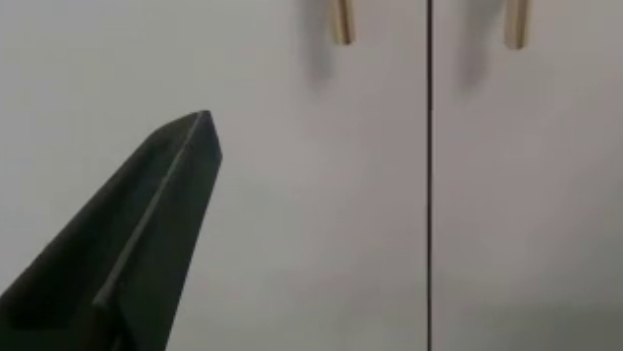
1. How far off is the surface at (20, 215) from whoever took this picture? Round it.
Roughly 18 in.
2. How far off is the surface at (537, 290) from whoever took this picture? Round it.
Roughly 18 in.
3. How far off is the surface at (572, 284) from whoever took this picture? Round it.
Roughly 18 in.
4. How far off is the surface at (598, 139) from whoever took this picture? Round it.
Roughly 14 in.
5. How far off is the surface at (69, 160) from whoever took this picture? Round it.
Roughly 17 in.
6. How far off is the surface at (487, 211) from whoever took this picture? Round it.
Roughly 16 in.
